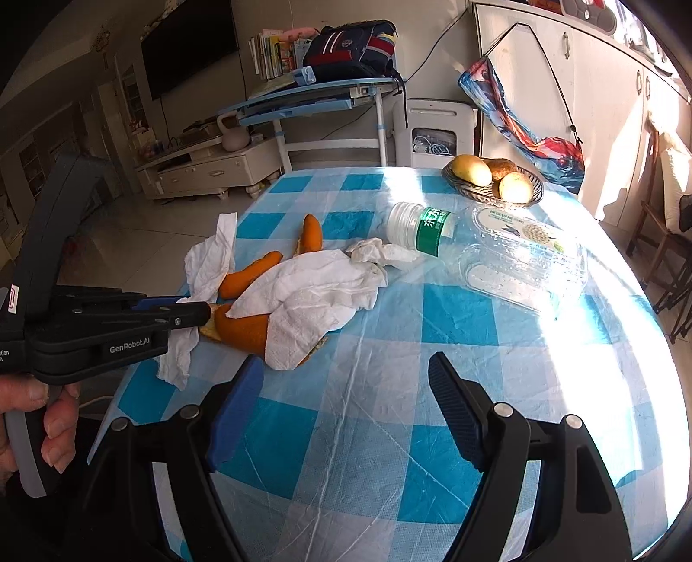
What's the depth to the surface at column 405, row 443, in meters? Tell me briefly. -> The depth of the surface at column 405, row 443 is 0.121 meters.
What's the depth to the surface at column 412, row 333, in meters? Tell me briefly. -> The depth of the surface at column 412, row 333 is 0.173 meters.
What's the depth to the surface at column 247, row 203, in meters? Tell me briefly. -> The depth of the surface at column 247, row 203 is 1.408 meters.
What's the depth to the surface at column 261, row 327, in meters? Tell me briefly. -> The depth of the surface at column 261, row 327 is 0.165 meters.
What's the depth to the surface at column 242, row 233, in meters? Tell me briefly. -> The depth of the surface at column 242, row 233 is 0.295 meters.
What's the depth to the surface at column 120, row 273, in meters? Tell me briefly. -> The depth of the surface at column 120, row 273 is 1.163 meters.
